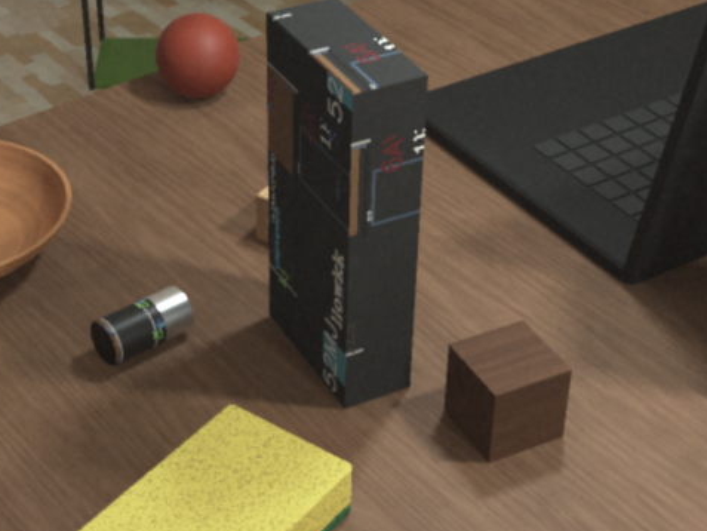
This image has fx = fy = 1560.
what depth is the battery at column 141, row 325 at
1: 0.820 meters
2: 1.605 meters
Answer: 1
From where this photo was taken, how far away is the cube at column 506, row 390?
1: 0.114 meters
2: 0.401 meters
3: 0.751 meters
4: 0.214 meters
Answer: 3
I'd like the distance from the camera to the spot at column 71, row 427.
1: 0.787 meters
2: 1.484 meters
3: 0.417 meters
Answer: 1
